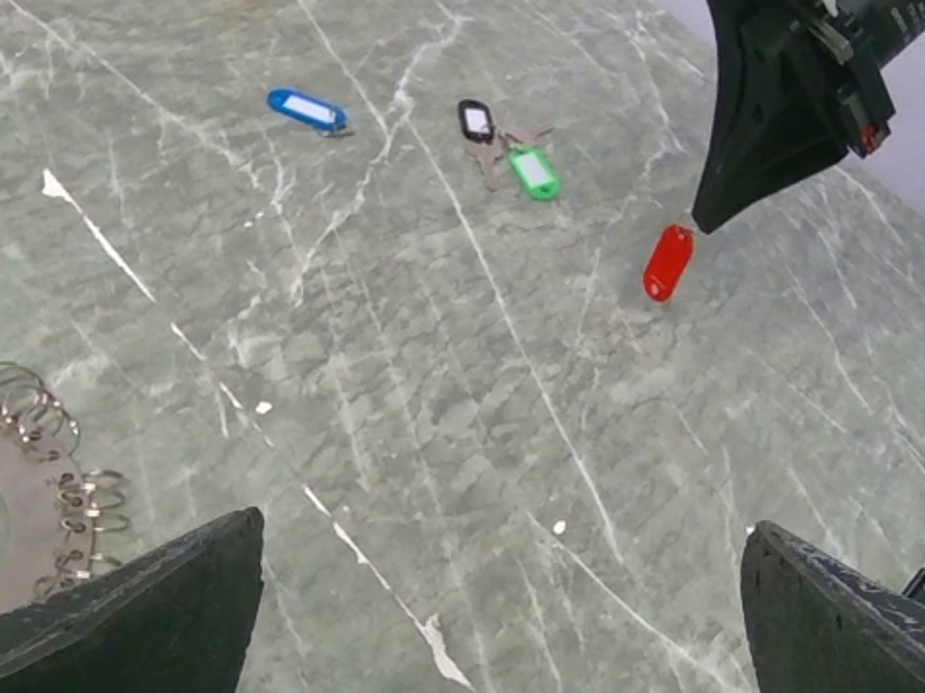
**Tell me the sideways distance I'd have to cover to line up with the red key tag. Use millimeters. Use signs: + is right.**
87

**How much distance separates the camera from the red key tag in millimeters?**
493

